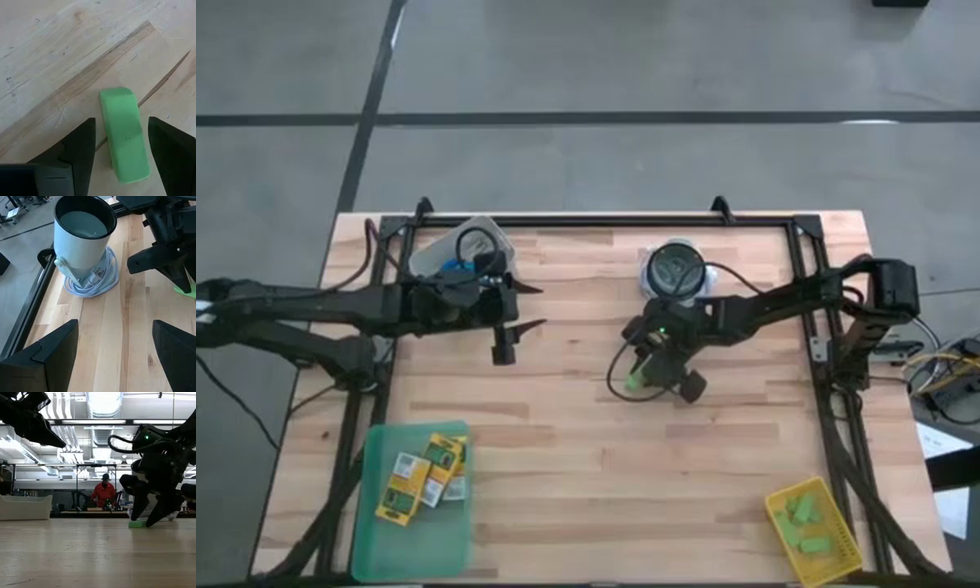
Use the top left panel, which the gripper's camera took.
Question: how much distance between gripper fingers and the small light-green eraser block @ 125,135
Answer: The fingertips are 0.010 meters from the small light-green eraser block @ 125,135.

